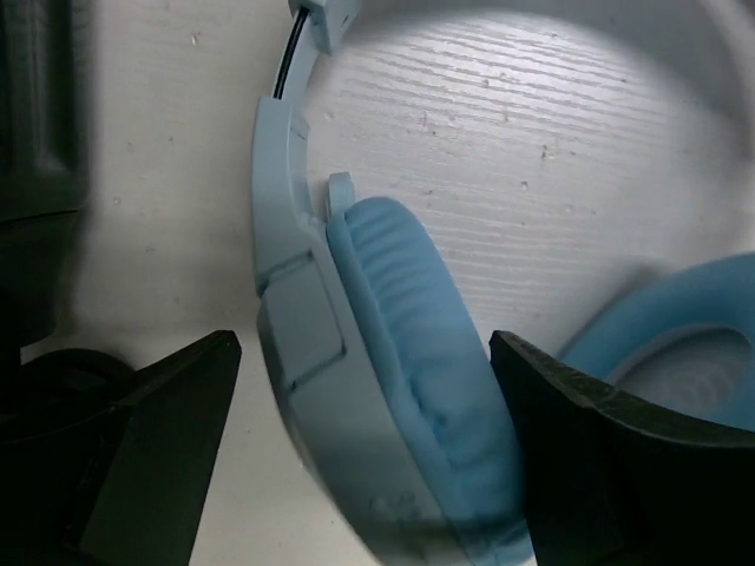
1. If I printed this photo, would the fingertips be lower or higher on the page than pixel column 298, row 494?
Higher
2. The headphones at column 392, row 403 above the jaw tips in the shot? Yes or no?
No
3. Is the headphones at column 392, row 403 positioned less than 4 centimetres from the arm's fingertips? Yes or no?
No
